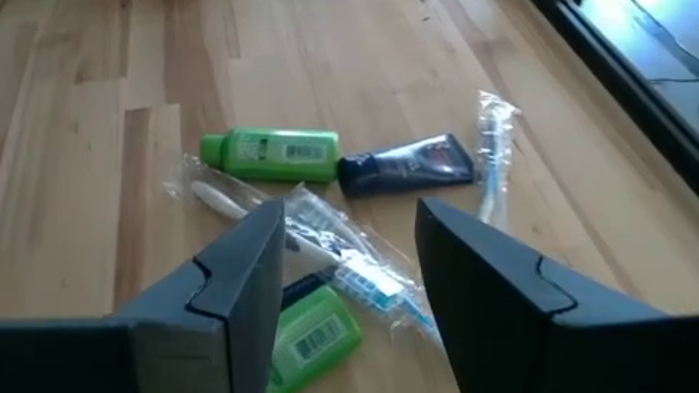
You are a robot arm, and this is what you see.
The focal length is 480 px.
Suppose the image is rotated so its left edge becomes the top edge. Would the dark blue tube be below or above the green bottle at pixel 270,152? Below.
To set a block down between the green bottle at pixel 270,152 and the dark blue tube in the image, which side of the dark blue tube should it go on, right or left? Left.
